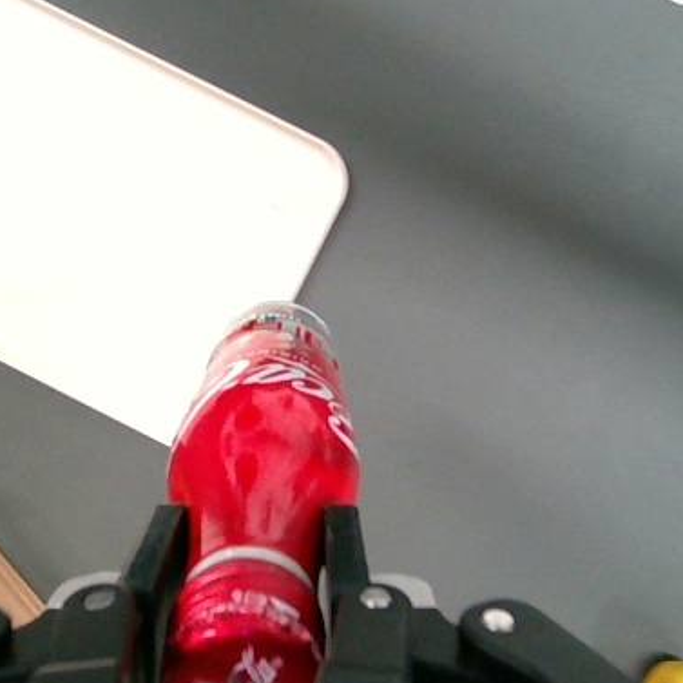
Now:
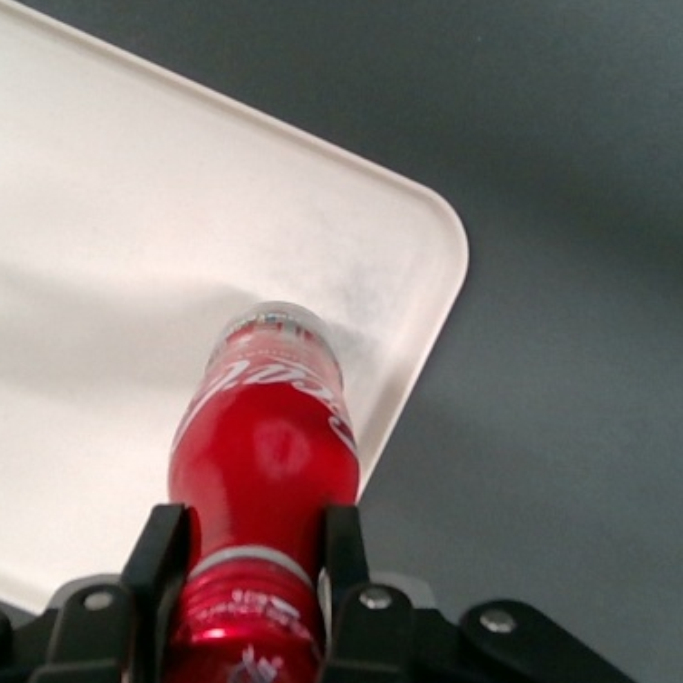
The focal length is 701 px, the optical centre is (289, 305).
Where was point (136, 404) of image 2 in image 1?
[138, 267]
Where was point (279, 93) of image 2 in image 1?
[235, 81]
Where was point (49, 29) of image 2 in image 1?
[104, 39]
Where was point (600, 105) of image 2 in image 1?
[431, 97]
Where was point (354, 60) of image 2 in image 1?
[280, 64]
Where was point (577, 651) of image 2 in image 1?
on the gripper
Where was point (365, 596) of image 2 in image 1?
on the gripper
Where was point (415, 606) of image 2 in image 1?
on the gripper
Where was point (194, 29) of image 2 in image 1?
[187, 42]
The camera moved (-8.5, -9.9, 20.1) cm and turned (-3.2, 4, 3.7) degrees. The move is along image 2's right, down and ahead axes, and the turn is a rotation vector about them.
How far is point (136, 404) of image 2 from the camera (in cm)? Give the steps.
Match in image 1: (138, 267)
Lens distortion: small
Corrected for the turn = (138, 267) rotated by (3.2, -4, -3.7) degrees = (82, 238)
Shift in y = 238 − 404 = -166 px
Pixels from centre = 238 − 305 = -67 px
Depth = (focal length × move down − pixels from centre × move ahead) ÷ shift = (701 × (-9.9) − (-67) × 20.1) ÷ (-166) = (-6939.9 − (-1346.7)) ÷ (-166) = -5593.2 ÷ (-166) = 33.7 cm
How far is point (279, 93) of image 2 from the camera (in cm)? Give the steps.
Match in image 1: (235, 81)
Lens distortion: small
Corrected for the turn = (235, 81) rotated by (3.2, -4, -3.7) degrees = (168, 41)
Shift in x = 168 − 279 = -111 px
Pixels from centre = 168 − 289 = -121 px
Depth = (focal length × move right − pixels from centre × move ahead) ÷ shift = (701 × (-8.5) − (-121) × 20.1) ÷ (-111) = (-5958.5 − (-2432.1)) ÷ (-111) = -3526.4 ÷ (-111) = 31.8 cm
